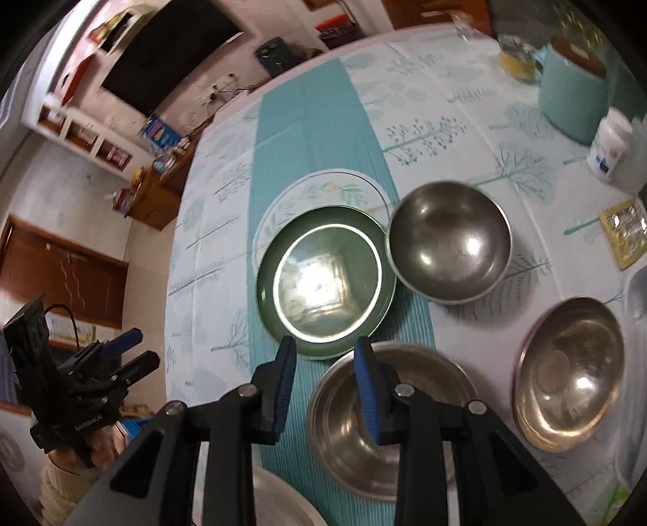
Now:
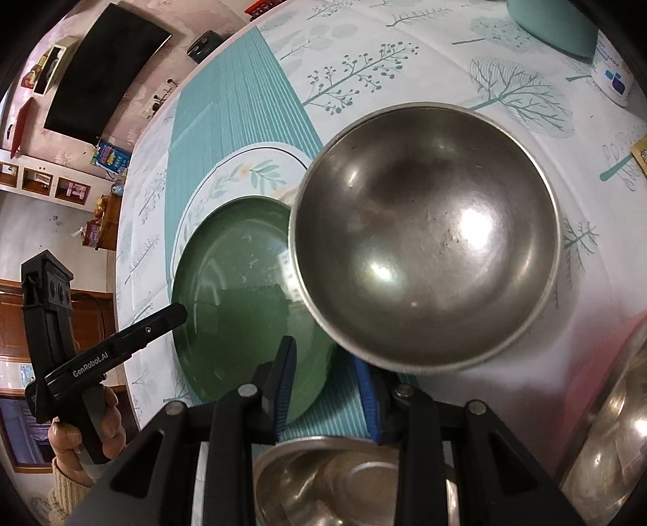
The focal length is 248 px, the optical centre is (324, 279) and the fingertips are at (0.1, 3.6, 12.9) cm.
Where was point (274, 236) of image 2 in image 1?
[362, 235]
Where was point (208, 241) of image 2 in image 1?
[304, 229]
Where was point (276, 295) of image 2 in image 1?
[355, 269]
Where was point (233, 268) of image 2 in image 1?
[322, 249]
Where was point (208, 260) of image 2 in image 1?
[300, 241]
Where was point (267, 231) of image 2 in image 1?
[357, 231]
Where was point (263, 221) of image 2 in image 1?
[354, 225]
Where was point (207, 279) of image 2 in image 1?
[297, 253]
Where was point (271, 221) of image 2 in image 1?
[360, 226]
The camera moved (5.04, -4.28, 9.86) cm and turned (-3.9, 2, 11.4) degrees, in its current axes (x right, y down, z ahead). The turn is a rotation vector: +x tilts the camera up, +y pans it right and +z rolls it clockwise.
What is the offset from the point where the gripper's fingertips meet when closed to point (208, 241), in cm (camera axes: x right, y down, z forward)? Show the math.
In image 1: (304, 229)
Lens distortion: too large to triangulate
Depth by eye ~ 19.7 cm
Right of the camera ~ -10.1 cm
Down from the camera ~ -3.3 cm
From the fingertips = (right, down, depth) - fingertips = (-10.1, -3.3, 19.7) - (0.1, 3.6, 12.9) = (-10.2, -6.9, 6.8) cm
Between the fingers? no
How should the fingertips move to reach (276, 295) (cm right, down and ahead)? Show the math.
In image 1: (355, 269)
Lens distortion: small
With the camera's turn undone = (355, 269) rotated by (3.9, -2, -11.4) degrees = (342, 247)
Disparity in x = 342 - 276 = 66 px
Pixels from centre = 342 - 324 = 18 px
Depth = (focal length * move right - pixels from centre * move ahead) / disparity = (248 * 5.04 - 18 * 9.86) / 66 = (1249.92 - 177.48) / 66 = 1072.44 / 66 = 16.2 cm
Right of the camera = (x - centre x) * depth / focal length = (276 - 324) * 16.2 / 248 = -3.1 cm
Down from the camera = (y - centre y) * depth / focal length = (295 - 279) * 16.2 / 248 = 1.0 cm
From the fingertips = (right, down, depth) - fingertips = (-3.1, 1.0, 16.2) - (0.1, 3.6, 12.9) = (-3.2, -2.6, 3.3) cm
Between the fingers? no
